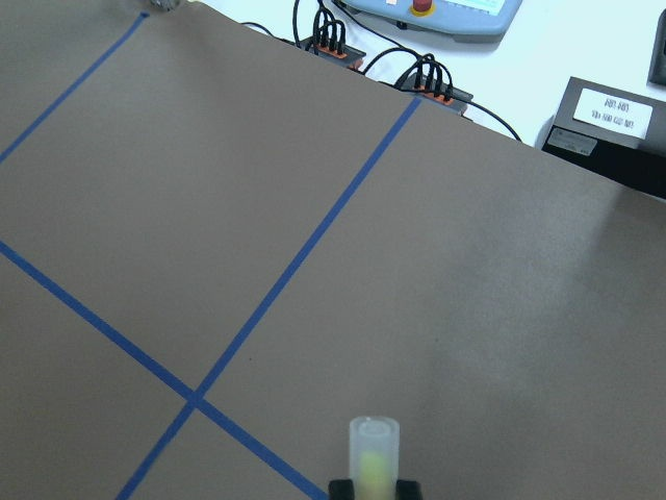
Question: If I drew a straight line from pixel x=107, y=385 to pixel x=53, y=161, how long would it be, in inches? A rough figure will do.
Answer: 12

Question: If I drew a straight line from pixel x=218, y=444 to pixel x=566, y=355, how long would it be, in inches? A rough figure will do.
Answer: 12

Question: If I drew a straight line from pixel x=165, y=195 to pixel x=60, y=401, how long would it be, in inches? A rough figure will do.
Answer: 9

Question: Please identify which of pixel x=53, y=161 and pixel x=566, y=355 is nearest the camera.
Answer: pixel x=566, y=355

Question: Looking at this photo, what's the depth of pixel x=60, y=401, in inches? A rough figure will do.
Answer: 18

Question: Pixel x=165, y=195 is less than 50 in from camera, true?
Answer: yes

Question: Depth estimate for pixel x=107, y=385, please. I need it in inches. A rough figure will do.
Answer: 18

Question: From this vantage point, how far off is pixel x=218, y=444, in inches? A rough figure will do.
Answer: 17

